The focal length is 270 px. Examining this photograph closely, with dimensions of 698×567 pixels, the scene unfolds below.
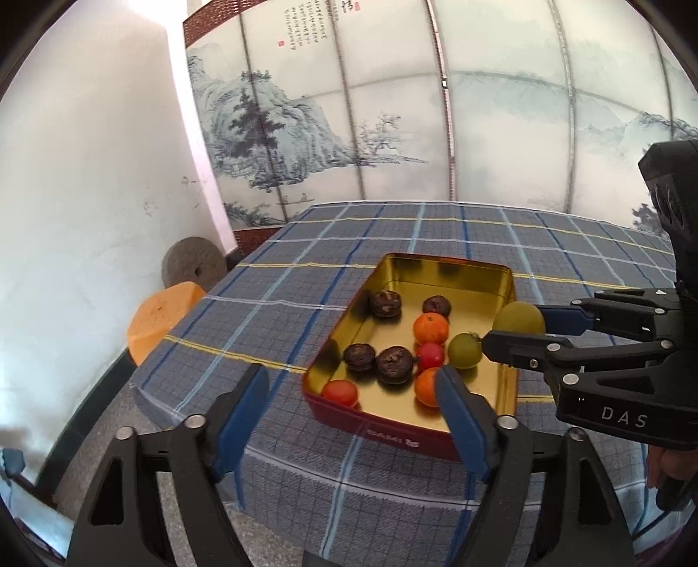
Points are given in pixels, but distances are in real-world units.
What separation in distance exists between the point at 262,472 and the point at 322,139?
1344 mm

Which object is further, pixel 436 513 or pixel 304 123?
pixel 304 123

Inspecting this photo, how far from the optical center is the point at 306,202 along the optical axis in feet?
4.653

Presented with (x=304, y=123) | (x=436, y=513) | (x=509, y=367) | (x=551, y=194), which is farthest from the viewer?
(x=304, y=123)

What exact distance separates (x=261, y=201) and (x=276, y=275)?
1240 millimetres

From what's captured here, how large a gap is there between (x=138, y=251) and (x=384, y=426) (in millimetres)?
1613

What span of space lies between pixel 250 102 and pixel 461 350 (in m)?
1.539

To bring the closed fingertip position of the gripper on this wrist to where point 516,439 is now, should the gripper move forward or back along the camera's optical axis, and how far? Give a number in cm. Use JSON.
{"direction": "back", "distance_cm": 7.0}

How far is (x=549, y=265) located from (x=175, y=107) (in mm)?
2009

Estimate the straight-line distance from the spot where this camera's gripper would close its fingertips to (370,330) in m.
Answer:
0.193

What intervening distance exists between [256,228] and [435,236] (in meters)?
1.436

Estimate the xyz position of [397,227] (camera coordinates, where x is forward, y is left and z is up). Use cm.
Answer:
(55.5, -10.1, 14.4)

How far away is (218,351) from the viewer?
0.331 meters

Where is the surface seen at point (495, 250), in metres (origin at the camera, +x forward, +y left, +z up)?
(0.429, -0.263, 0.081)

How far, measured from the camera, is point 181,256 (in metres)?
1.380

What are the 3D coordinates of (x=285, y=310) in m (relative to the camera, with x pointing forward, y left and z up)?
(0.382, 0.093, -0.022)

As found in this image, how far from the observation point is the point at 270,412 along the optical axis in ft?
0.809

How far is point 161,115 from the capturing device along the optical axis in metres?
1.054

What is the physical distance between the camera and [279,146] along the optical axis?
1245mm

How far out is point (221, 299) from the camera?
0.436m

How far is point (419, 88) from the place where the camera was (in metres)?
0.765

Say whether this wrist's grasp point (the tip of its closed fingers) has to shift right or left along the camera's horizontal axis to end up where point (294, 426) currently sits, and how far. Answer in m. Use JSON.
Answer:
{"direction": "left", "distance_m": 0.052}

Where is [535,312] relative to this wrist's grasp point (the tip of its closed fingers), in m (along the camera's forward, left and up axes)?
(0.005, -0.113, 0.024)

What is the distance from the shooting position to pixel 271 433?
8.77 inches

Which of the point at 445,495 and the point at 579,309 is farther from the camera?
the point at 445,495

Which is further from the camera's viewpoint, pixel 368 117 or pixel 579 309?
pixel 368 117

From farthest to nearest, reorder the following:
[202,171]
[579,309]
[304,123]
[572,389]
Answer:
[202,171], [304,123], [579,309], [572,389]
